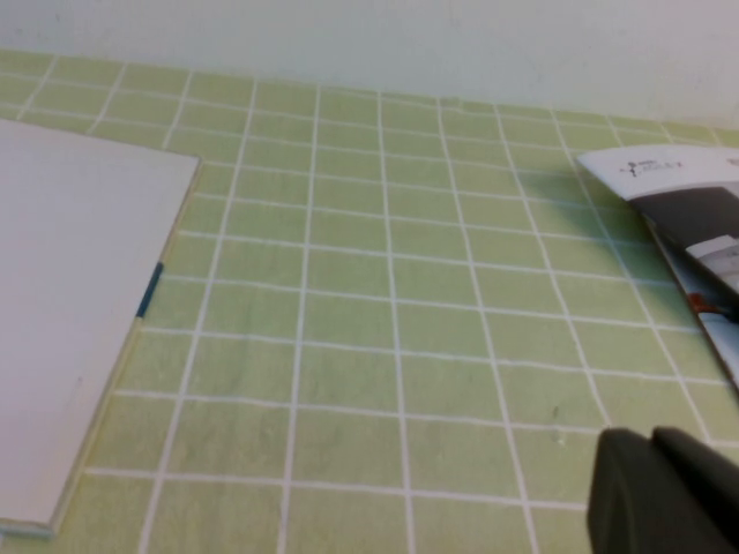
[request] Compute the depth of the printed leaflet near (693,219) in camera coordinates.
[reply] Close to 17.1 inches.
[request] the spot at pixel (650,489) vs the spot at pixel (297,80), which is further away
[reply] Looks like the spot at pixel (297,80).
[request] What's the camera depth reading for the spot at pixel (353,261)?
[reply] 15.3 inches or so.
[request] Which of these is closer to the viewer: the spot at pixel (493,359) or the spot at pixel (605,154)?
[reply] I'd say the spot at pixel (493,359).
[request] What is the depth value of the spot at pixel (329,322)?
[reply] That's 13.7 inches.
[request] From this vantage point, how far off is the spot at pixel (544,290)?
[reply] It's about 15.7 inches away.
